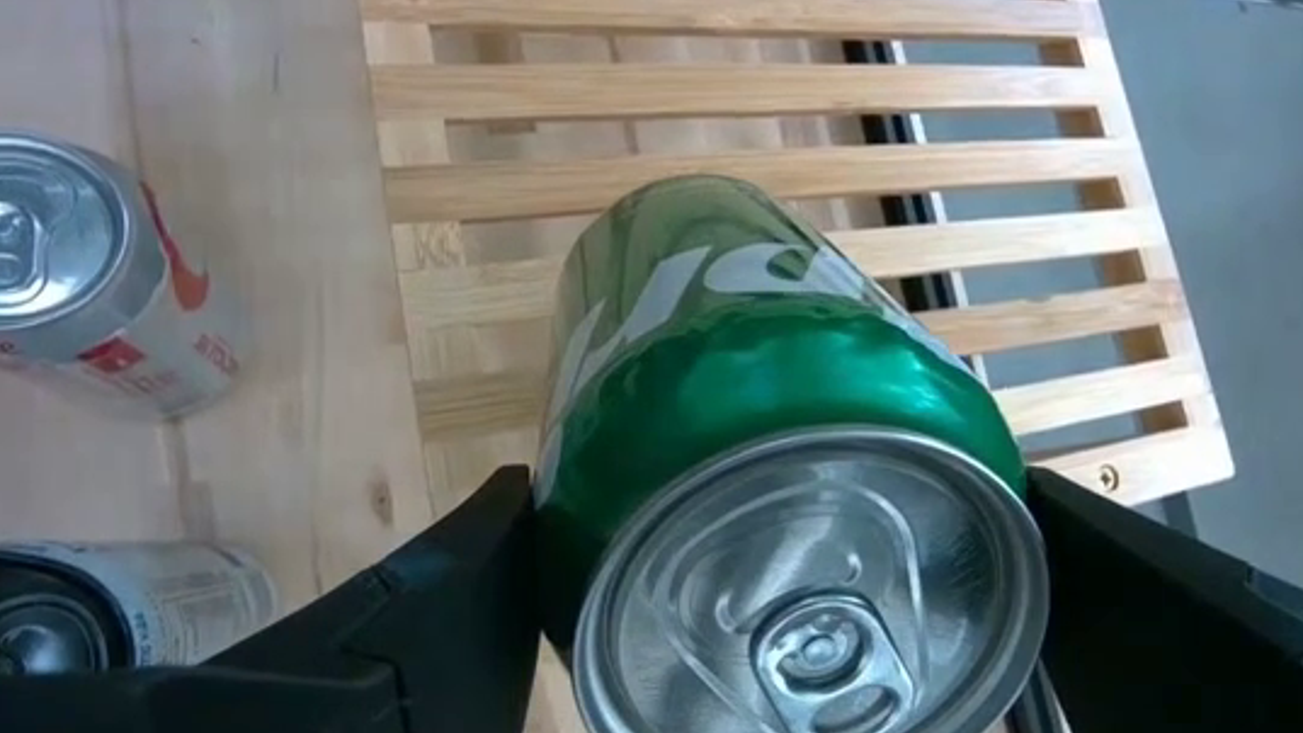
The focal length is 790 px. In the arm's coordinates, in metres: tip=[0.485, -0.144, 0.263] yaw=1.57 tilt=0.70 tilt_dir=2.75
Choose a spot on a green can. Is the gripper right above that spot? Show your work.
Green can: at (760, 435)
Going straight down, the gripper lands at: (808, 511)
Error right in the picture: about -0.018 m
Error up in the picture: about 0.003 m
Picture right, in the arm's axes = (cos(yaw), sin(yaw)) = (cos(1.57), sin(1.57)) = (0.001, 1.000)
Picture up, in the arm's axes = (-sin(yaw), cos(yaw)) = (-1.000, 0.001)
Move = error right * picture right + error up * picture up = -0.018 * (0.001, 1.000) + 0.003 * (-1.000, 0.001) = (-0.003, -0.018) m
Target = tip + move = (0.485, -0.144) + (-0.003, -0.018) = (0.482, -0.162) m
Distance to move = sqrt((-0.003)^2 + (-0.018)^2) = 0.018 m
Lined up (within 0.02 m)? 0.018 < 0.02, so yes
